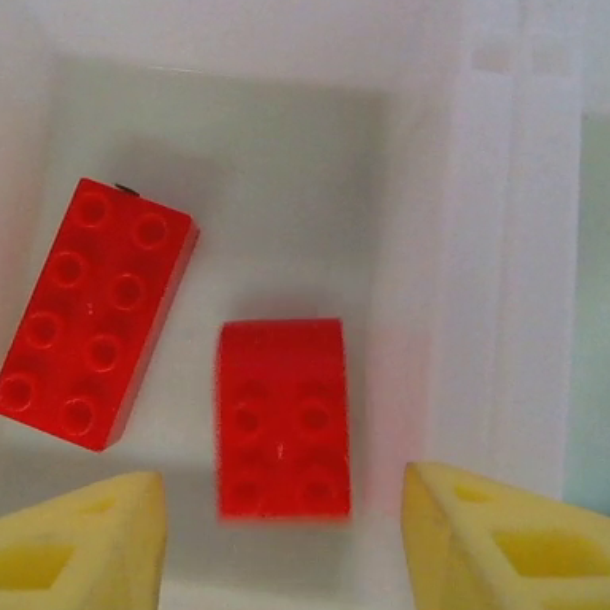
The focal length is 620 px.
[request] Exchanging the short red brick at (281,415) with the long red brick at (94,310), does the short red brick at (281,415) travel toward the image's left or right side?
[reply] left
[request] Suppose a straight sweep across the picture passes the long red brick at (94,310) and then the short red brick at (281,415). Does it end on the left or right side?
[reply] right
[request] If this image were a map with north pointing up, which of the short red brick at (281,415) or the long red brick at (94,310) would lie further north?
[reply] the long red brick
